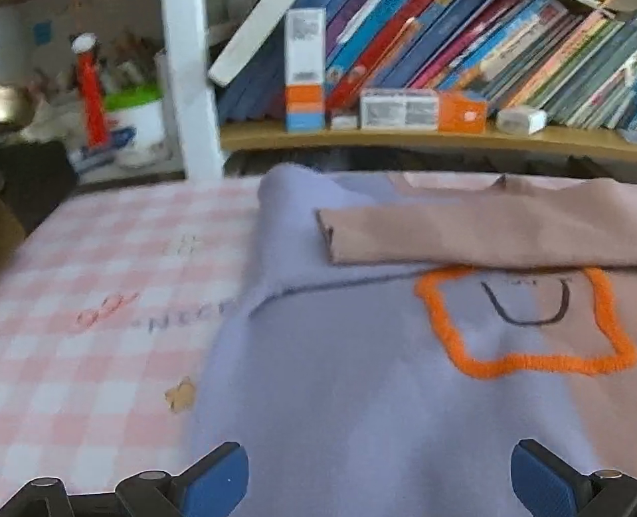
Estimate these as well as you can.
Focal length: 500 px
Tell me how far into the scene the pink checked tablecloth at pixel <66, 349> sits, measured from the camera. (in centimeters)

I'd say 31.9 cm.

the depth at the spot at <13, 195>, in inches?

19.2 in or so.

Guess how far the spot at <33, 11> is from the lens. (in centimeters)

Approximately 72.3 cm.

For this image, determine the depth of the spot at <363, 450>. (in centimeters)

Looks like 21.7 cm.

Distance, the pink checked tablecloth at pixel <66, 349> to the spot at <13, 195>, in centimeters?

My estimate is 27.6 cm.

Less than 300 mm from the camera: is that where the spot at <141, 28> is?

no

